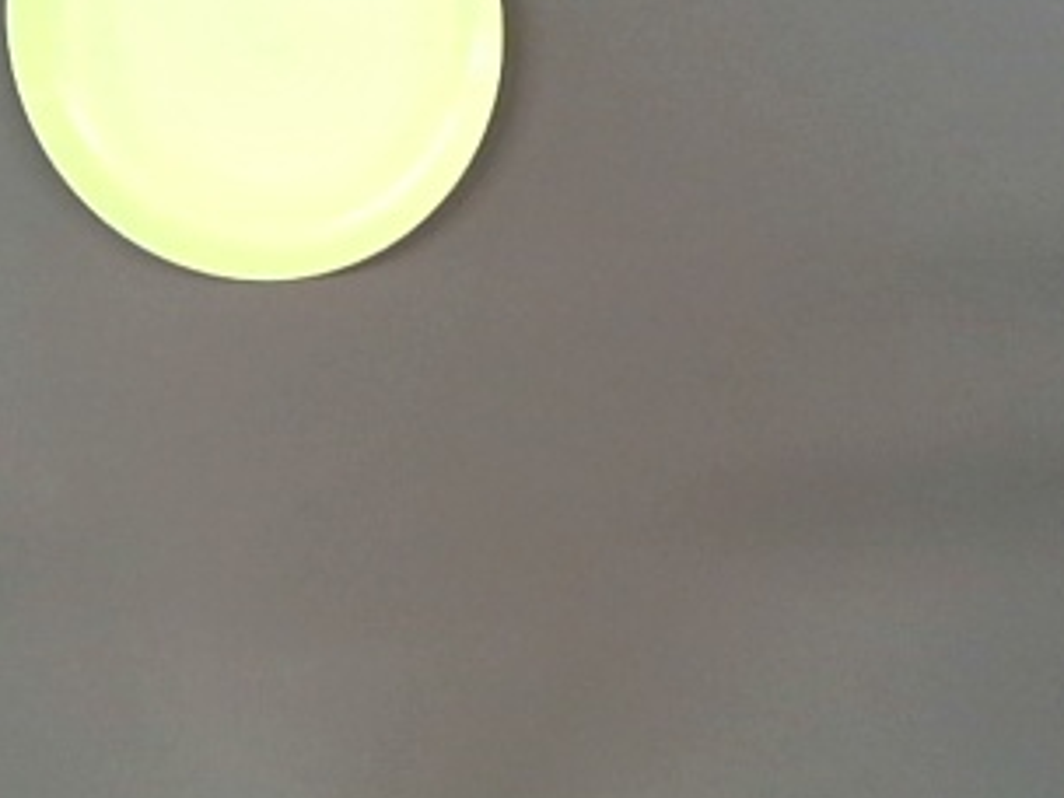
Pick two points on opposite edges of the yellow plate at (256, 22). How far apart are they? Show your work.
Real span ≈ 18.5 cm
Edges: (8, 22), (502, 22)
Span in the image = 502 - 8 = 494 px
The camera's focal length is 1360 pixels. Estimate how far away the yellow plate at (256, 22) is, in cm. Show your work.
Depth = focal length × real span / span in the image = 1360 × 18.5 / 494 = 50.9 cm
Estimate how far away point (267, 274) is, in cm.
54.2
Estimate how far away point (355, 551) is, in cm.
59.6
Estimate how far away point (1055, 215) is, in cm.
54.4
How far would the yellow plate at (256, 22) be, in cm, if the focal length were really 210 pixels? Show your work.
Depth = focal length × real span / span in the image = 210 × 18.5 / 494 = 7.9 cm
